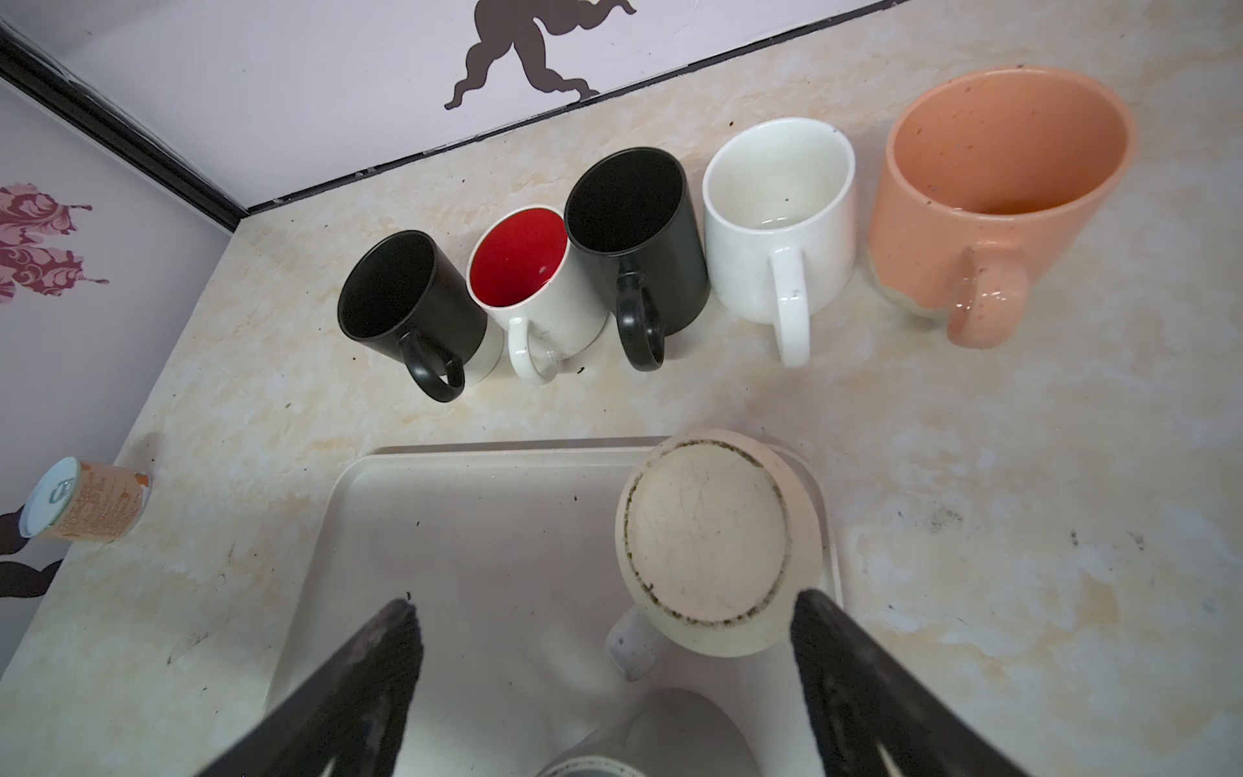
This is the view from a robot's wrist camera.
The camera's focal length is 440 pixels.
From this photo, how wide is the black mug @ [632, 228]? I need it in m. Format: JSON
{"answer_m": 0.071}
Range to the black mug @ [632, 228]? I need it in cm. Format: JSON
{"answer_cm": 32.0}
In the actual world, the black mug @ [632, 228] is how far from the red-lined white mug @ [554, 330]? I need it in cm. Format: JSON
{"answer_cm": 9.1}
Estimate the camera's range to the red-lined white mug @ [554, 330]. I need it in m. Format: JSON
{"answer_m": 0.310}
